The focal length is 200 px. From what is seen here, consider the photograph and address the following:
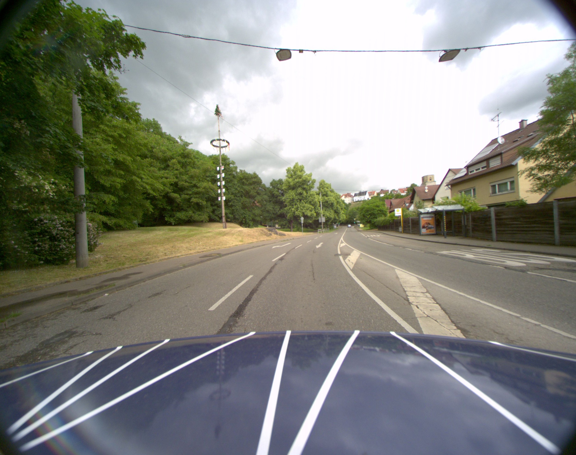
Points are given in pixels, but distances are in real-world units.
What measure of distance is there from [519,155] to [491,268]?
6.74 metres

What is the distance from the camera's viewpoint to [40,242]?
7485 mm

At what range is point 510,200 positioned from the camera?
20.7 meters

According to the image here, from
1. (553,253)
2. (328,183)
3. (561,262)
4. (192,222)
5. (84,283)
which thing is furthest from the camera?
(328,183)

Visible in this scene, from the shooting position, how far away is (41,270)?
298 inches

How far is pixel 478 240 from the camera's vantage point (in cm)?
1428

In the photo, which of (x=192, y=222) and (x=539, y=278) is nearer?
(x=539, y=278)

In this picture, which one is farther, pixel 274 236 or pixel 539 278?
pixel 274 236

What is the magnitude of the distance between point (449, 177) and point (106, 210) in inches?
2014

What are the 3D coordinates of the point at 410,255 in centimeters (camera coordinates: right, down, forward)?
(649, 138, 1085)

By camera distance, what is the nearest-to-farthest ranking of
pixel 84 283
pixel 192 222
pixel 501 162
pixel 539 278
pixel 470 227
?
pixel 539 278
pixel 84 283
pixel 470 227
pixel 501 162
pixel 192 222

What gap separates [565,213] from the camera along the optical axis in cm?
895

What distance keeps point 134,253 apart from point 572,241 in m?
21.1

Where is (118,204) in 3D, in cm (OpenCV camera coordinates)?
(-1576, -230, 1863)

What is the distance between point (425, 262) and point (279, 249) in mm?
9525

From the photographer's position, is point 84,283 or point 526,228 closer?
point 84,283

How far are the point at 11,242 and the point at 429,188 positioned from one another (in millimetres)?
60133

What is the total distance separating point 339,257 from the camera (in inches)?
425

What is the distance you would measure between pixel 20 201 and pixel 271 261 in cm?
820

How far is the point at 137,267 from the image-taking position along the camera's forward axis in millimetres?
8749

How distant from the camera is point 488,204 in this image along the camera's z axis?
23312 millimetres

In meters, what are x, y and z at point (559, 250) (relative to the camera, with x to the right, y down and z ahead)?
(11.75, 0.89, 8.81)

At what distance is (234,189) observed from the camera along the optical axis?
45320 mm
